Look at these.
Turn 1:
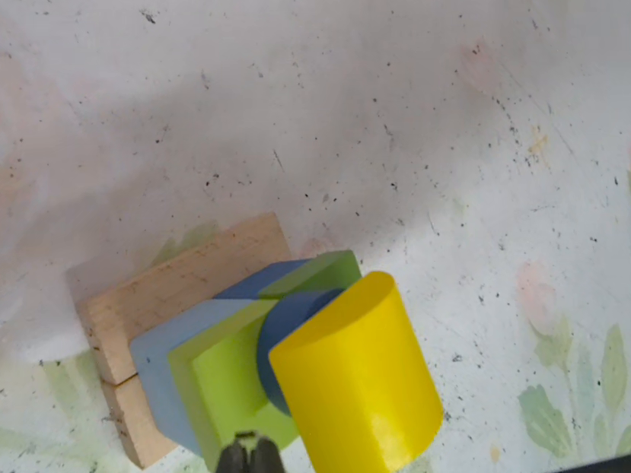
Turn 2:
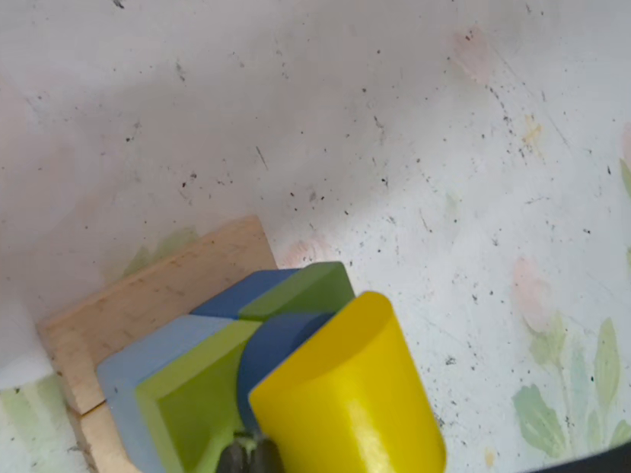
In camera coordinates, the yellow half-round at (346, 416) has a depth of 9cm.
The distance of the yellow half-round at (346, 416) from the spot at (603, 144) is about 37cm.
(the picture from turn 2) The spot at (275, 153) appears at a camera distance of 20cm.
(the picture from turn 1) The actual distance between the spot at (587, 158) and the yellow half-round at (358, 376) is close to 33cm.
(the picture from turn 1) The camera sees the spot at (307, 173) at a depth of 22cm.
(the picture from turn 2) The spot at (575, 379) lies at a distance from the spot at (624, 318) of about 8cm.
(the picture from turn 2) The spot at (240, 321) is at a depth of 13cm.
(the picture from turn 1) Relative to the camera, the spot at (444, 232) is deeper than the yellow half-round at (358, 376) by 17cm.
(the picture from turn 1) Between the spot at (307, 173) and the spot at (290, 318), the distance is 11cm.
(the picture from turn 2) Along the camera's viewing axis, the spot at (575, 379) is 33cm out.
